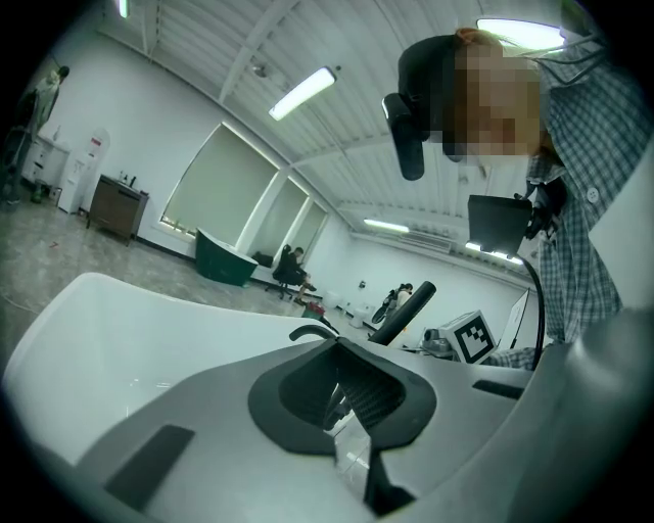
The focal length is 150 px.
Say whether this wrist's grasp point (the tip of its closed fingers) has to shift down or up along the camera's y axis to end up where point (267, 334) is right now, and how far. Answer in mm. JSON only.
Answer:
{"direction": "down", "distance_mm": 443}

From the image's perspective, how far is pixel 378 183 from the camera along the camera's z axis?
2.90 meters

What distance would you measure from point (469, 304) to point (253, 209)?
580.2cm

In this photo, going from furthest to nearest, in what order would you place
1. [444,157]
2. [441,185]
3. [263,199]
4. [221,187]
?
[263,199] → [221,187] → [441,185] → [444,157]

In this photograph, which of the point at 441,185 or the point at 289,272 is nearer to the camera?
the point at 441,185

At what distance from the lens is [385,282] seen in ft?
14.79

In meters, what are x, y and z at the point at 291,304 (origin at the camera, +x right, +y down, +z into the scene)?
(-0.893, 0.992, 3.309)

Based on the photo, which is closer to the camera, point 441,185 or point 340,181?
point 441,185

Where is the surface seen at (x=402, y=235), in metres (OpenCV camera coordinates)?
(2.062, -0.742, 4.251)

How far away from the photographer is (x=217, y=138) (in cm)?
216.5

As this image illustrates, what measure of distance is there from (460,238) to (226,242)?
17.709 ft

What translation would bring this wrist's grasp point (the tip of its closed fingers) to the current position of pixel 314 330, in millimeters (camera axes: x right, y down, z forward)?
(-52, 123, 256)

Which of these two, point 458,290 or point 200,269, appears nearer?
point 200,269

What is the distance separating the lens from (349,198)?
4.01 m

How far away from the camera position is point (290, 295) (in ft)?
12.46

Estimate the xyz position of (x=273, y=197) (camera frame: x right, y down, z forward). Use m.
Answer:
(-1.395, -1.513, 3.402)

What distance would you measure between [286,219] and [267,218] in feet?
1.74

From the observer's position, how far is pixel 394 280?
437.4 centimetres

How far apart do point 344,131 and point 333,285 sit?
452.4 cm

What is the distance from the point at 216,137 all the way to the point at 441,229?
207.97 inches

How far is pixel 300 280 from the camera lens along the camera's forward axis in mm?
3475

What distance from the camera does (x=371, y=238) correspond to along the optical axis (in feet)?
16.07

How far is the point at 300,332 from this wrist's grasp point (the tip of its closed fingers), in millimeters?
309

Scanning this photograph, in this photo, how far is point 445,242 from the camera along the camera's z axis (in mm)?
3265

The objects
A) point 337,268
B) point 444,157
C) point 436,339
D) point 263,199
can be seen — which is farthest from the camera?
point 337,268

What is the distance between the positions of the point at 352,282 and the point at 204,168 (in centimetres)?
498.1

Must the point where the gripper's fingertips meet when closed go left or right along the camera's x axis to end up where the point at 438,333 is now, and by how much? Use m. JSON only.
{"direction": "right", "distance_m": 0.175}
